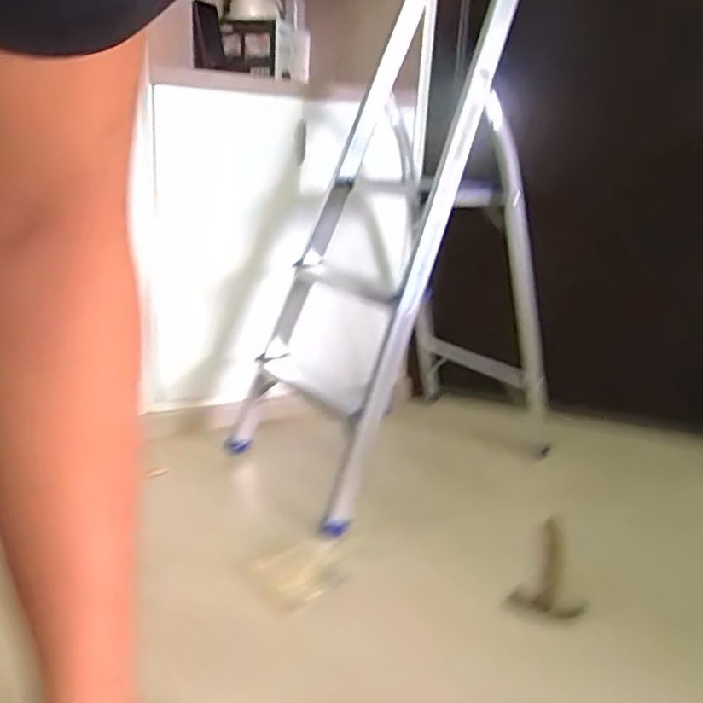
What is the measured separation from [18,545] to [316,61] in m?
1.568

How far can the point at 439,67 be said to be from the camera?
1577 millimetres

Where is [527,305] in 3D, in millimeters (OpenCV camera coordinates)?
(384, -102, 1386)

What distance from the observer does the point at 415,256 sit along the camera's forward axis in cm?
119.2

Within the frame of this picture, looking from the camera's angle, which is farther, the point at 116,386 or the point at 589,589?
the point at 589,589

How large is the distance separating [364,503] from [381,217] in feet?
2.311

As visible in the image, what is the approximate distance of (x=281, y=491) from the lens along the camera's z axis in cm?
147.4

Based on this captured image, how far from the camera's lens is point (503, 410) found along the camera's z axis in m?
1.722

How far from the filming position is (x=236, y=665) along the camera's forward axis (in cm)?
111.0

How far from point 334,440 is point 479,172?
2.270 ft

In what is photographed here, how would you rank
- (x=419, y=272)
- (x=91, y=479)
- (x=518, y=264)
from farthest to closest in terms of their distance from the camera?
(x=518, y=264) > (x=419, y=272) > (x=91, y=479)

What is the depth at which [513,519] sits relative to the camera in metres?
1.349

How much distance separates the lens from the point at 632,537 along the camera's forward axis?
5.312 feet

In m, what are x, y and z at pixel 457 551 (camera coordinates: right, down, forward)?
(0.212, 0.399, 1.290)

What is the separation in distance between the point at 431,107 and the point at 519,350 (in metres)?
0.669

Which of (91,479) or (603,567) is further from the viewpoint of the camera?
(603,567)

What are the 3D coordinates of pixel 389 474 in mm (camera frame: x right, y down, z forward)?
(84, 273, 1426)

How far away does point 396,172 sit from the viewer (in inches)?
60.88

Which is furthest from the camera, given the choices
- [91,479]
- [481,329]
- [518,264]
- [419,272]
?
[481,329]

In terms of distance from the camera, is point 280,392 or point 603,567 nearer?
point 280,392

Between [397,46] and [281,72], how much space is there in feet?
1.111

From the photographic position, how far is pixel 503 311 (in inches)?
56.45

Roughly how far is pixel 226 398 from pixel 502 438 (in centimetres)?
70.0
